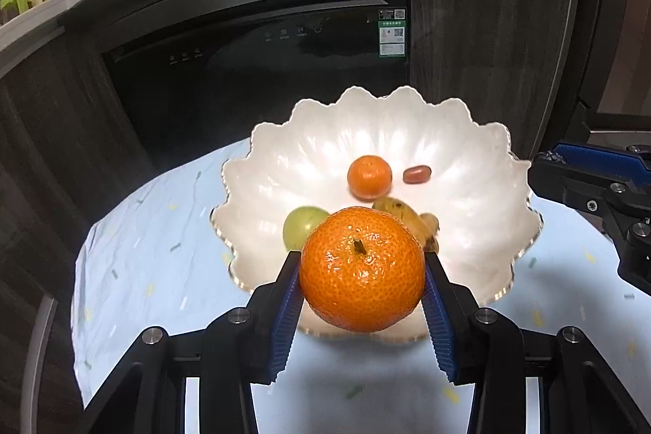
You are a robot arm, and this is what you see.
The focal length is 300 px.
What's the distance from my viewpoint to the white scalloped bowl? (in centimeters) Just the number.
32

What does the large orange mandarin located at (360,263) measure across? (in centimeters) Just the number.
4

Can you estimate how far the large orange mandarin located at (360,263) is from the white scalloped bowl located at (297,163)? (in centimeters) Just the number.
25

